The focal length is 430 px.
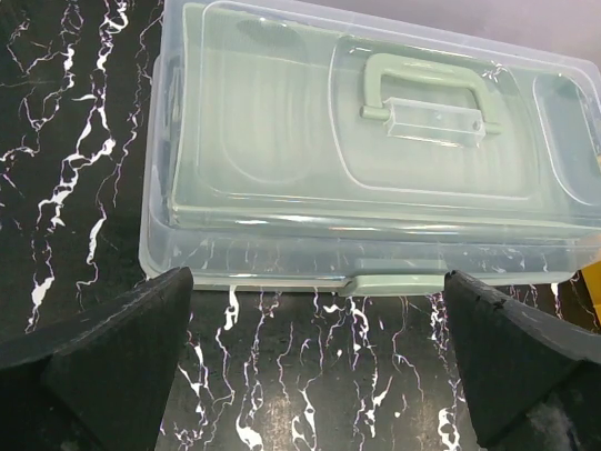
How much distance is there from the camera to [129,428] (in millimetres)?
104

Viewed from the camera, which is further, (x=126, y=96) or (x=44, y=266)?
(x=126, y=96)

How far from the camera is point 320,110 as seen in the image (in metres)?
0.302

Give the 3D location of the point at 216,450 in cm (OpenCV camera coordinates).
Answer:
(-7.8, 21.0, 40.6)

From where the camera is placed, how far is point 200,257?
0.302 meters

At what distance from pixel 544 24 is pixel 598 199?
1.172 ft

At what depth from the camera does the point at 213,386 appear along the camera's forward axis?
424 mm

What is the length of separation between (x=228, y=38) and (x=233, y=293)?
10.07 inches

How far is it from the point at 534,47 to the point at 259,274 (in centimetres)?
56.1

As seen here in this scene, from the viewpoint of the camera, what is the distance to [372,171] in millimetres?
300

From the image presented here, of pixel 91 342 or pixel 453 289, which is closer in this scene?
pixel 91 342

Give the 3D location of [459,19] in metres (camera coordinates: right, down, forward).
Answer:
(0.219, -0.285, 0.582)

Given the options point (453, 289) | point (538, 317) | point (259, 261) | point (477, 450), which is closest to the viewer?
point (538, 317)

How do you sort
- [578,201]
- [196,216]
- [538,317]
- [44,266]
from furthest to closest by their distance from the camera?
[44,266] → [578,201] → [196,216] → [538,317]

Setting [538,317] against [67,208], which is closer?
[538,317]

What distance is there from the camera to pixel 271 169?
27.5cm

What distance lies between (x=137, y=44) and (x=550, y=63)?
45.1cm

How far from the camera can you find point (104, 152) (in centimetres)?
47.0

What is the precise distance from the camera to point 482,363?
0.369ft

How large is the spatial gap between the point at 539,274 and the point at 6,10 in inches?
25.15

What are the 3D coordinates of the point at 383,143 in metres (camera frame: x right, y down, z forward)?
(0.060, -0.059, 0.311)

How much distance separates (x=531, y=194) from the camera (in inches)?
13.08

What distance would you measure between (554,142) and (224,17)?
0.283 metres
